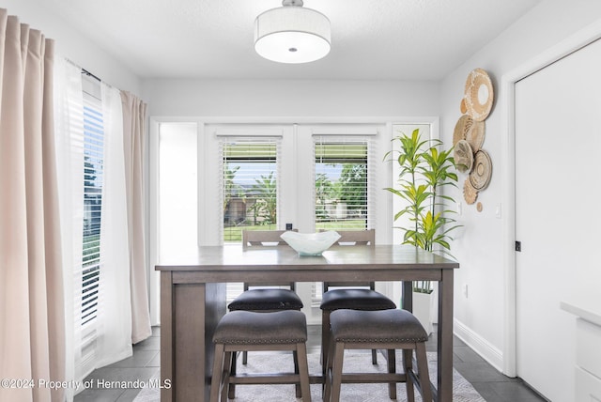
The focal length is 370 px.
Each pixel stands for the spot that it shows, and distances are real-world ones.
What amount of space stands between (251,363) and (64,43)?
8.85 ft

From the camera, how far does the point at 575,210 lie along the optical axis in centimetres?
210

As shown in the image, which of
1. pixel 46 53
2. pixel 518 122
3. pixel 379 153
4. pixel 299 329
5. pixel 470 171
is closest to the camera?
pixel 299 329

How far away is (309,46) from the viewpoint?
6.91 ft

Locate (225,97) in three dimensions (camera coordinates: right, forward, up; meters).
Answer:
(-0.78, 3.82, 1.08)

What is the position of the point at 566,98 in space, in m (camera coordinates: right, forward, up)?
(1.56, 2.15, 0.60)

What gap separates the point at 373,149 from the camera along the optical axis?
394 cm

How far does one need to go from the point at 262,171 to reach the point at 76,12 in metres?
2.04

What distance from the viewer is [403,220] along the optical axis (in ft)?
14.1

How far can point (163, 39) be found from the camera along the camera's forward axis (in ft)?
9.46

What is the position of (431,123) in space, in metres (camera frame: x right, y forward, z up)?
(1.40, 3.92, 0.83)

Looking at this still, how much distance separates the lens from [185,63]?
3.38 meters

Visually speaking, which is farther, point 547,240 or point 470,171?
point 470,171

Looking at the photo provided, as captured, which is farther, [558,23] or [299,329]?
[558,23]

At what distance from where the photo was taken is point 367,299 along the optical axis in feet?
7.89

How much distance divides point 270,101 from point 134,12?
5.26ft

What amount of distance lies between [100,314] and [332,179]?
2.46 m

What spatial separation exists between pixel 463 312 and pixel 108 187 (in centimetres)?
330

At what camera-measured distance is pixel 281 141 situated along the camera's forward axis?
3.90 metres

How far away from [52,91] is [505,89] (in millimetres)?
3019

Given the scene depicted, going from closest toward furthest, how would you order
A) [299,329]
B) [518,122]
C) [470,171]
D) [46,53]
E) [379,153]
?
[299,329]
[46,53]
[518,122]
[470,171]
[379,153]

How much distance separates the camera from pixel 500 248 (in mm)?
2801

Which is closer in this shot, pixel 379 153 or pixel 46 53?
pixel 46 53
